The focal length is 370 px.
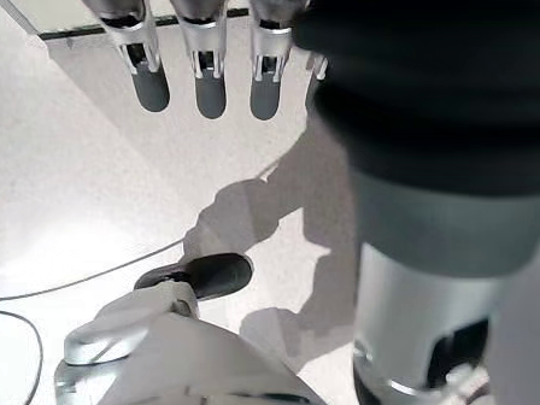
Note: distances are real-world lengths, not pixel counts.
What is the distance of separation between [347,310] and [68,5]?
26.11 inches

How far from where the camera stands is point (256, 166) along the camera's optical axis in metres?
0.650

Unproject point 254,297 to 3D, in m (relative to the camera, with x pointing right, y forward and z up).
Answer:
(-0.029, 0.648, -0.169)

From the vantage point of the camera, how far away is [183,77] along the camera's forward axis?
638mm

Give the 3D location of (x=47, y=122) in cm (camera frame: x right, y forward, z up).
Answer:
(-37.6, 59.1, 13.6)

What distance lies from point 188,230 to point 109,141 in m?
0.205

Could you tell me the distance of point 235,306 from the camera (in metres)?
0.646

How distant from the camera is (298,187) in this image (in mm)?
658

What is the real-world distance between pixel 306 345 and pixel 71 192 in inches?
19.23

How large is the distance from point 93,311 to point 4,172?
27.6cm

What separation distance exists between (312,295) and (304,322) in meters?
0.050

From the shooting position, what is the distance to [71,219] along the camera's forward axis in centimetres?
59.2

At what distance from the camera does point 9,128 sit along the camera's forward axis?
57.9 centimetres

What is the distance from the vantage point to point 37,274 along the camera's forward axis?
0.578 meters

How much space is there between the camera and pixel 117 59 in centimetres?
61.5

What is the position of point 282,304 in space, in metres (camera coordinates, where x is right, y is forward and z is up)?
(0.021, 0.653, -0.182)

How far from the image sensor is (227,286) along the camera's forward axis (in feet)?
2.002

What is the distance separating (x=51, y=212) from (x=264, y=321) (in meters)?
0.413
